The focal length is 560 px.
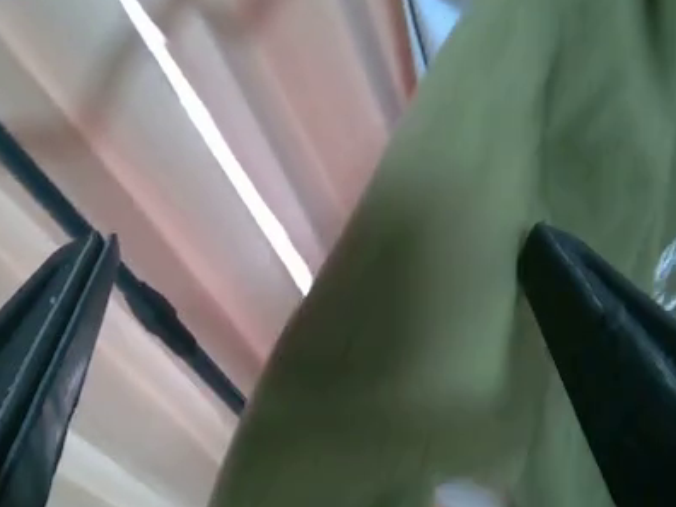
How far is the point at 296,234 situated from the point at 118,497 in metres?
0.559

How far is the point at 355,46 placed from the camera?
62.1 cm

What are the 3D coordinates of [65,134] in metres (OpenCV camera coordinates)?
(-0.267, -0.118, 0.523)

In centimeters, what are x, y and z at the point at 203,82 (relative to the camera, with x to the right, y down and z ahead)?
(-13.8, -17.5, 56.5)

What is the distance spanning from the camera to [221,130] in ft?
1.974

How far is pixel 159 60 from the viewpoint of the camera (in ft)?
1.707

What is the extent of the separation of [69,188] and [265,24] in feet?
0.875

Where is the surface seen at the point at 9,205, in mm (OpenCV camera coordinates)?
(-330, -49, 528)

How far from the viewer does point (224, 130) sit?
1.980ft

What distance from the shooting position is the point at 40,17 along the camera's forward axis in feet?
1.474

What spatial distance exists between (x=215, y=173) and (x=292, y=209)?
5.12 inches

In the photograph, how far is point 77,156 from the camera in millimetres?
544

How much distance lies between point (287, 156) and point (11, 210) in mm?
310

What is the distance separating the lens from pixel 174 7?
515mm

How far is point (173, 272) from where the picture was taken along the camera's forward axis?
0.682 metres

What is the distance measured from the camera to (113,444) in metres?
0.818

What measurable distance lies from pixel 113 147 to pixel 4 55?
125mm

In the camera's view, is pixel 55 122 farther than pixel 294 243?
No

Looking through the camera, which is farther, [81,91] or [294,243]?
[294,243]

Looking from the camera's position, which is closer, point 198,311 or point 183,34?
point 183,34

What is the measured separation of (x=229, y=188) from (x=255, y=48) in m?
0.154
